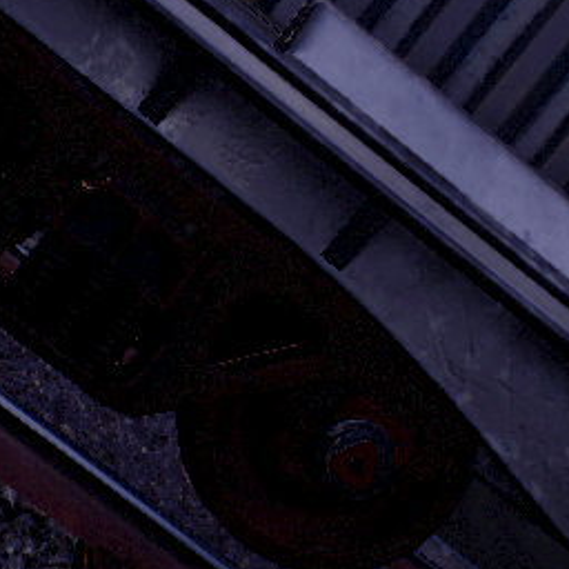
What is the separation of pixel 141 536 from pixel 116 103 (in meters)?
1.30

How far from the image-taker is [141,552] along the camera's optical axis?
7.25 ft

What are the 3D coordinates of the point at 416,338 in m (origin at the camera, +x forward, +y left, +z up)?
(2.34, -0.37, -0.15)

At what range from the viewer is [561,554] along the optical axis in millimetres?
8491

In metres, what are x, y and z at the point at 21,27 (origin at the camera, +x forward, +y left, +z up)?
(1.87, 0.76, 0.74)

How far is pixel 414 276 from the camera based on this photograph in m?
2.30

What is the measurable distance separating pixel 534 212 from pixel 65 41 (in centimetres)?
147

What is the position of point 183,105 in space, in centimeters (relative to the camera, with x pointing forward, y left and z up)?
(204, 30, 53)

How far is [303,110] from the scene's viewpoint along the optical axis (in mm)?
1998

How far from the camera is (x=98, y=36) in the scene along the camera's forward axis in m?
1.94

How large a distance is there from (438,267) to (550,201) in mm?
390

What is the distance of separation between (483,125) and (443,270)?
0.46 meters

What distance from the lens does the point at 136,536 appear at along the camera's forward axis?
221 centimetres

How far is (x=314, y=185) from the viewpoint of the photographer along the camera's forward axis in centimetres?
218

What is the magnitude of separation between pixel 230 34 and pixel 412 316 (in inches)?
40.0

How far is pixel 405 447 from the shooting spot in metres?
2.47

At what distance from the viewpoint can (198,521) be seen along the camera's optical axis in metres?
3.12

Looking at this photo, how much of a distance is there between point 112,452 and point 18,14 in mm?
1860
